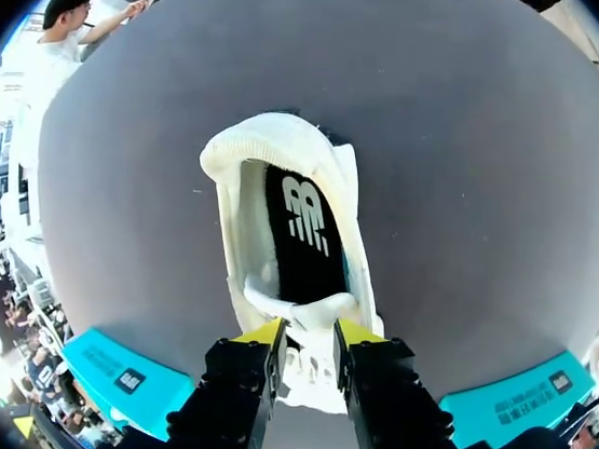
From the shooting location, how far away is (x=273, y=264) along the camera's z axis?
7.07 inches

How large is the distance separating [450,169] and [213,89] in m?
0.246

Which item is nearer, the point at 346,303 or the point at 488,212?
the point at 346,303

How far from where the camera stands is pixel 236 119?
0.650 ft

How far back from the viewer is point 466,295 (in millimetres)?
187

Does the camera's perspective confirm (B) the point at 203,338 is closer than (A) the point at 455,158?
No

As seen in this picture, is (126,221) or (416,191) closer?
(416,191)

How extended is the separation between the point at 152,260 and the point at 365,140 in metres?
0.284

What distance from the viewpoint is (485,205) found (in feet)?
0.551

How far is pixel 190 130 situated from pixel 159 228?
12.1 centimetres

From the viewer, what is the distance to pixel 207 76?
19.4 centimetres

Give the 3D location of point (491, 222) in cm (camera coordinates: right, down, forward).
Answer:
(19.1, -0.4, 16.9)

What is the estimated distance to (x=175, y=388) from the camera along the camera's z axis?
0.260 metres

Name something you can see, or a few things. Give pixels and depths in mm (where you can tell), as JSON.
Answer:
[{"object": "black insole", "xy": [304, 240], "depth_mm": 168}, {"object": "tongue", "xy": [304, 316]}]

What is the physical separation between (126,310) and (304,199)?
1.226ft

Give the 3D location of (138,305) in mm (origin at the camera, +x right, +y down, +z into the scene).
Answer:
(-259, 126, 281)

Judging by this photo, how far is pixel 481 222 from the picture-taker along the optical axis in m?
0.172

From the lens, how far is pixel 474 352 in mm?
195
